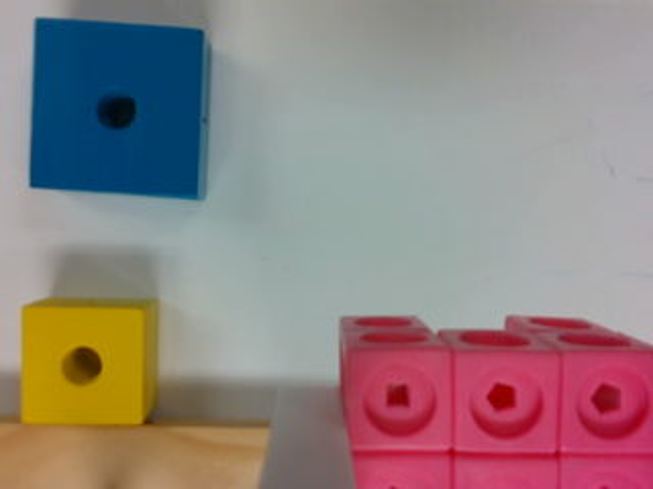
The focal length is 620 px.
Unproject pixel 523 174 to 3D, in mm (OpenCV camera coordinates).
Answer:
(94, -33, 301)

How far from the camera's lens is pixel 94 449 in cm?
27.6

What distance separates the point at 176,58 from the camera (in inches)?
10.36

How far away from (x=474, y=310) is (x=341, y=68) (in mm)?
132

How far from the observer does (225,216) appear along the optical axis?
29.5 centimetres

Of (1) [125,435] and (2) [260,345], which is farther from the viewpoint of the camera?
(2) [260,345]

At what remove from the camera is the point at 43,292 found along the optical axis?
0.961 feet

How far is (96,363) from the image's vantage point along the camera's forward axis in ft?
0.937

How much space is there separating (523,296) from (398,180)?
8.3 cm

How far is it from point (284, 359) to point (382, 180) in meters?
0.098

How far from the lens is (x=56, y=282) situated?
0.961 ft

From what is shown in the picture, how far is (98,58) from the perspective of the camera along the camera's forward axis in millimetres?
262

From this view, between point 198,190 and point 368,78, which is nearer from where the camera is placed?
point 198,190

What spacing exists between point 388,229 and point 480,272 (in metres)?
0.049

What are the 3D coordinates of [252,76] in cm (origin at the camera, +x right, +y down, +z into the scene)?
(-3.5, -7.8, 29.3)

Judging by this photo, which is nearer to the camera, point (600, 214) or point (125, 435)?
point (125, 435)

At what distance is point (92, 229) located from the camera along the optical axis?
0.960ft

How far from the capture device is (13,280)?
0.292 m

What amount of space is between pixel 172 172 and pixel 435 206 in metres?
0.123

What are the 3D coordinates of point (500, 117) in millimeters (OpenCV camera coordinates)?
(82, -60, 300)

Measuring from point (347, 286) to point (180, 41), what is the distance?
5.19 inches
